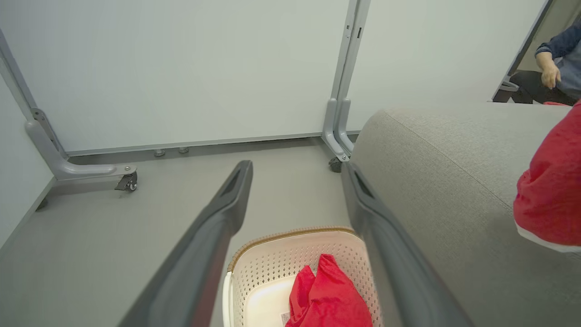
When you look at this picture and think about how far things are from the camera, which would you say is nearer, the spot at (382, 222) or the spot at (253, 82)?
Answer: The spot at (382, 222), by the look of it.
Find the distance between the spot at (522, 216) and the camera. Use m.
Answer: Looks like 0.262 metres.
Quick one: the spot at (263, 154) nearer the lens than the spot at (214, 58)? Yes or no?
Answer: No
From where this photo was taken, how far away is the spot at (140, 157) in m?
Answer: Approximately 0.839 metres.
How far apart are the spot at (522, 216) and the spot at (140, 157) in real space, point to point in m?
Answer: Roughly 1.040 metres.
If you stretched a string from the spot at (214, 58) straight to the spot at (253, 82), how long would it be in m?
Answer: It's about 0.144 metres.
0.31 metres: is the spot at (115, 173) farther than that from the camera? Yes or no?
Answer: Yes
